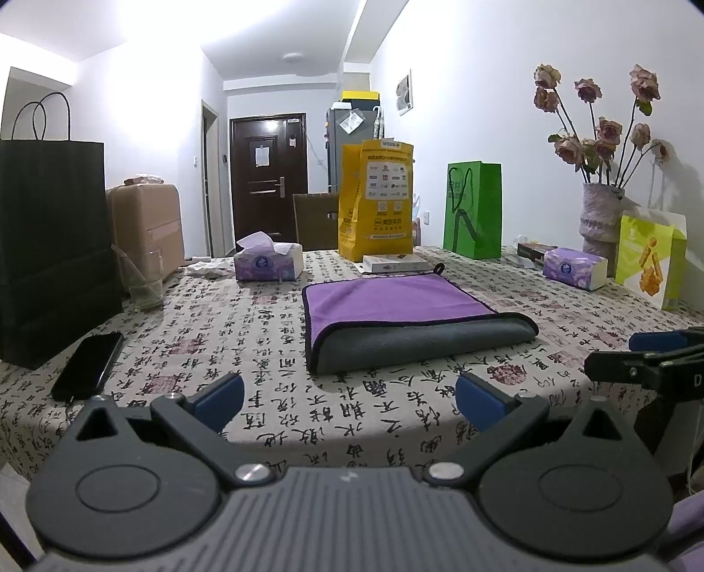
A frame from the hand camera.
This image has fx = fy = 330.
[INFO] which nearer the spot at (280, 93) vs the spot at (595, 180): the spot at (595, 180)
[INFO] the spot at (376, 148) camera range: 751 mm
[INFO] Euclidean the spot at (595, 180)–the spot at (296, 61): 4188 mm
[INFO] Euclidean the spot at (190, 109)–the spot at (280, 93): 1984 mm
